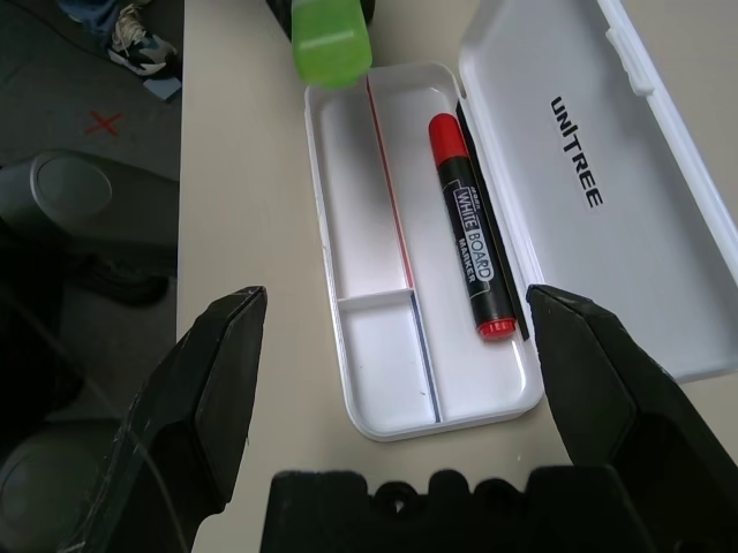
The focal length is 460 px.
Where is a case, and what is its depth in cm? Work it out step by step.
Location: (611, 213)
Endpoints: (323, 242), (706, 170)
Size in pixels = √((706 - 323)² + (242 - 170)²) = 390 px
Real size ≈ 15.2 cm
Depth = focal length × real size / size in pixels = 460 × 15.2 / 390 = 17.9 cm
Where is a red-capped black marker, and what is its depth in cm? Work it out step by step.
Location: (486, 287)
Endpoints: (453, 231), (486, 222)
Size in pixels = √((486 - 453)² + (231 - 222)²) = 34 px
Real size ≈ 1.6 cm
Depth = focal length × real size / size in pixels = 460 × 1.6 / 34 = 21.6 cm
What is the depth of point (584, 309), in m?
0.098
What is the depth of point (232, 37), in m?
0.279
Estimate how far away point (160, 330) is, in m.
0.970
